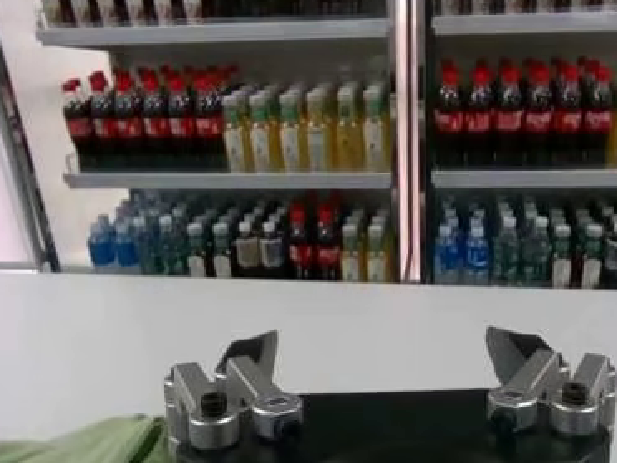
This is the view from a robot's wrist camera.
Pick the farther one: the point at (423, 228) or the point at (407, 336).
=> point at (423, 228)
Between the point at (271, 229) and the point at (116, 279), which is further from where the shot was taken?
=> point at (271, 229)
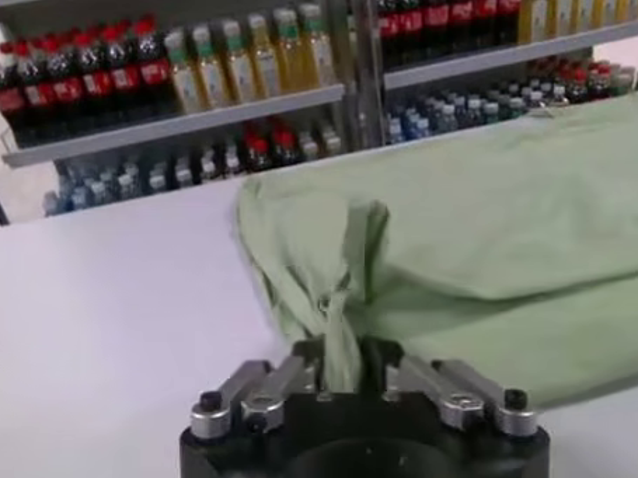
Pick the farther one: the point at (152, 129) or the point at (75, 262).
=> point at (152, 129)
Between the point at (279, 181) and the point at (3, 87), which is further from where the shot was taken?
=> point at (3, 87)
